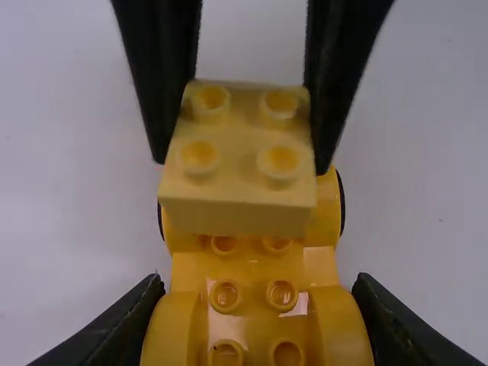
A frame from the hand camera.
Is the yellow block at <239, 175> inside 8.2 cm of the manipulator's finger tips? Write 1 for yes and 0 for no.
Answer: 1
